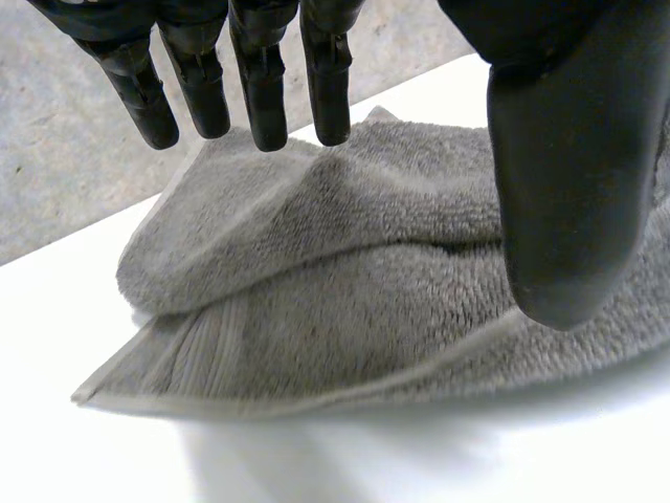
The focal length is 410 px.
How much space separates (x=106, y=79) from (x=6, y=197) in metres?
0.198

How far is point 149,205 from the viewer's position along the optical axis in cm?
58.1

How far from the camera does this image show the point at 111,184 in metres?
0.580

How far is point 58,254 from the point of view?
1.685ft

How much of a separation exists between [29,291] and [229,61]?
1.373 feet

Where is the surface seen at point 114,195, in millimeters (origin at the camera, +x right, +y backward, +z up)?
(-317, -585, 85)

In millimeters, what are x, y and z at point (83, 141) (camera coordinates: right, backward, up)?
(-339, -547, 152)

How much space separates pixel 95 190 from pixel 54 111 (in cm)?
10.8

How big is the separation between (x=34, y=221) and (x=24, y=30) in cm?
23.0

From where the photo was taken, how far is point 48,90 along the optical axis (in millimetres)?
512

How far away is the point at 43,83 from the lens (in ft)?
1.664

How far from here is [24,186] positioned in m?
0.523

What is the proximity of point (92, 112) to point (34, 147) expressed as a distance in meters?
0.084

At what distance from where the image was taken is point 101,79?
1.770 ft

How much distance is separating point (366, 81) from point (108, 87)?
1.455 feet

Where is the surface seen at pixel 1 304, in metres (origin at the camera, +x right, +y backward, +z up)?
(-0.355, -0.432, -0.052)

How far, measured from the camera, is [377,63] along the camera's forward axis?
0.781 metres

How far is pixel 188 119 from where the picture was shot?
615 mm
